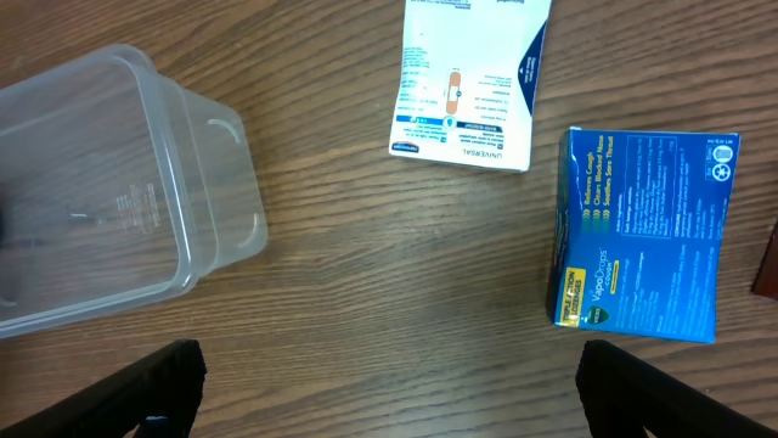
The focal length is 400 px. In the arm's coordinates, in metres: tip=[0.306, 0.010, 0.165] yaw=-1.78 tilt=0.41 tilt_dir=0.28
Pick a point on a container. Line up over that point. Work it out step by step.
Container: pixel (130, 205)
Spot straight below the gripper: (440, 252)
Offset right in the image ≈ -0.253 m
Offset up in the image ≈ 0.029 m
Image right, in the arm's axes = (cos(yaw), sin(yaw)) = (cos(-1.78), sin(-1.78)) = (-0.208, -0.978)
Image up, in the arm's axes = (-sin(yaw), cos(yaw)) = (0.978, -0.208)
Move = offset right · image right + offset up · image up = -0.253 · (-0.208, -0.978) + 0.029 · (0.978, -0.208) = (0.081, 0.241) m
Target = tip + move = (0.306, 0.010) + (0.081, 0.241) = (0.387, 0.251) m
Distance to move = √(0.081² + 0.241²) = 0.254 m
Lined up before moving (within 0.02 m)? 0.254 ≥ 0.02, so no
